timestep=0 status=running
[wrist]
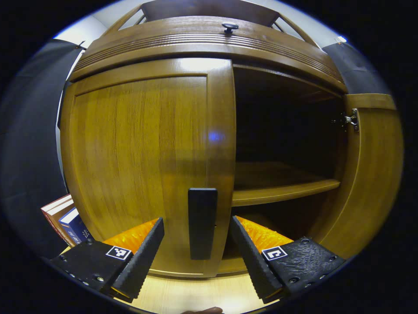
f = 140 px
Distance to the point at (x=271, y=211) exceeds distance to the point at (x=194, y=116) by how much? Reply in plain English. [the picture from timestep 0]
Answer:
Just about 35.7 cm.
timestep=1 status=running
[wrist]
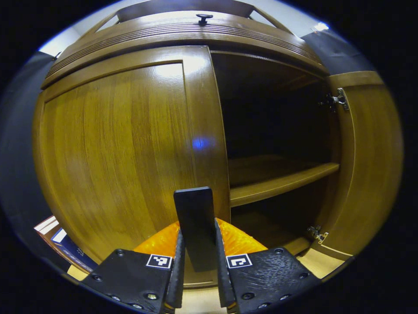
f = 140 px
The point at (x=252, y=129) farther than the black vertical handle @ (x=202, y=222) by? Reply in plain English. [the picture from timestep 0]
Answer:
My estimate is 31.1 cm.
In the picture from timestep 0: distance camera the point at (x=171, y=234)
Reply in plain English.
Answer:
17.8 cm.
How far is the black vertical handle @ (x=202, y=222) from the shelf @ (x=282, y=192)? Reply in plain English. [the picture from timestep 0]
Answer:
Roughly 13.3 cm in a straight line.
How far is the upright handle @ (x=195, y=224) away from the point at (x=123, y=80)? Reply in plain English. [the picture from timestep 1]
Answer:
About 17.4 cm apart.
